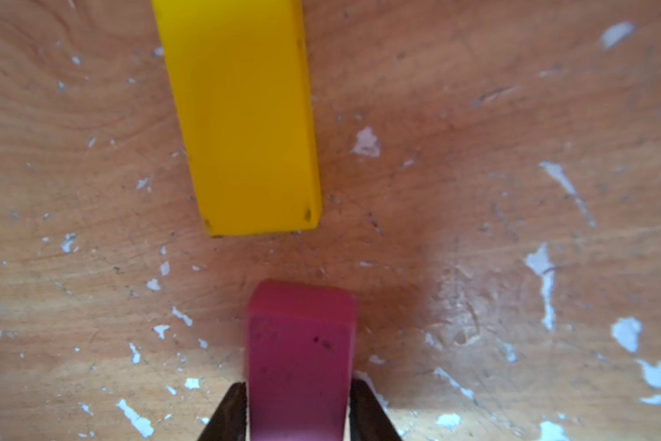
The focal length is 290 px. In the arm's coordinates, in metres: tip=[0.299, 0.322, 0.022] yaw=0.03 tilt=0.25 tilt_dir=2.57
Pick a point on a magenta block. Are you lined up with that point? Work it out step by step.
Magenta block: pixel (299, 338)
Going straight down, the gripper lands at: (302, 398)
Offset right in the image ≈ 0.001 m
Offset up in the image ≈ 0.029 m
Image right, in the arm's axes = (cos(yaw), sin(yaw)) = (cos(0.03), sin(0.03)) = (1.000, 0.030)
Image up, in the arm's axes = (-sin(yaw), cos(yaw)) = (-0.030, 1.000)
Move = offset right × image right + offset up × image up = 0.001 × (1.000, 0.030) + 0.029 × (-0.030, 1.000) = (0.000, 0.029) m
Target = tip + move = (0.299, 0.322) + (0.000, 0.029) = (0.299, 0.351) m
Distance to move = √(0.000² + 0.029²) = 0.029 m
Lined up (within 0.02 m)? 0.029 ≥ 0.02, so no
